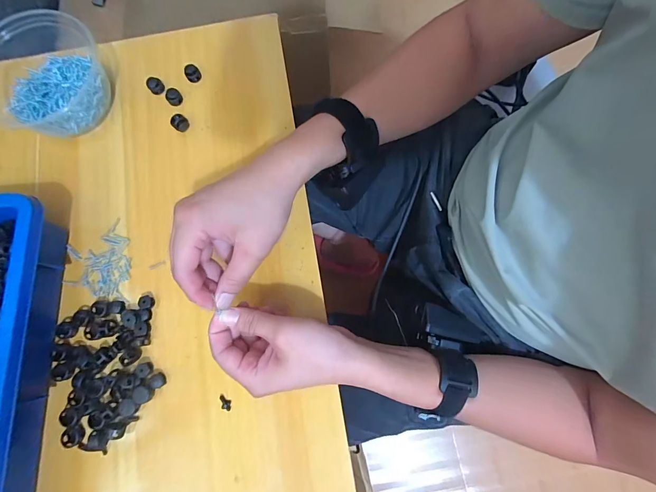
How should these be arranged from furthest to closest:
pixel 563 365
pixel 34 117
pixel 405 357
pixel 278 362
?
pixel 34 117, pixel 563 365, pixel 405 357, pixel 278 362

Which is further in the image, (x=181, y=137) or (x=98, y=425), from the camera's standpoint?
(x=181, y=137)

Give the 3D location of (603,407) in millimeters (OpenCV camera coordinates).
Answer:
(240, 141, 290)

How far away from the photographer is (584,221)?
24.8 centimetres

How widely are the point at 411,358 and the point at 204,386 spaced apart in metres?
0.20

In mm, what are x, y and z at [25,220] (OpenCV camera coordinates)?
(-277, -23, 305)

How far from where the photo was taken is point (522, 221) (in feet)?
0.97

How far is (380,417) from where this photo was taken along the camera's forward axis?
34.9 centimetres

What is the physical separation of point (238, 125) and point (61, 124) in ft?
0.62

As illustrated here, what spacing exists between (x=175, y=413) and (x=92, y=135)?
0.33m

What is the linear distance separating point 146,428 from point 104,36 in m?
1.31

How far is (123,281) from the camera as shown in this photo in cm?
34.5

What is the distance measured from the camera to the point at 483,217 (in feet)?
1.03

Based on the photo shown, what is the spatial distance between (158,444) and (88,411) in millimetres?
72

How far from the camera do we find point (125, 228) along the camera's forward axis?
0.36m

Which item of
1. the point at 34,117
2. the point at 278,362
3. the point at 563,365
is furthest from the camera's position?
the point at 34,117

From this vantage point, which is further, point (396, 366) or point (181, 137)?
point (181, 137)

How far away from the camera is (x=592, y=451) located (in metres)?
0.29

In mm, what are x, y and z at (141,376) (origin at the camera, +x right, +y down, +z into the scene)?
(-178, 124, 318)

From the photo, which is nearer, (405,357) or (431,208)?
(405,357)

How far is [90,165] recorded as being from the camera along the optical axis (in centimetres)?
38.6

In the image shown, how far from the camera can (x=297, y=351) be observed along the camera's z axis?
259 mm

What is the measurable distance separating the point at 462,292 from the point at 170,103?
0.40m
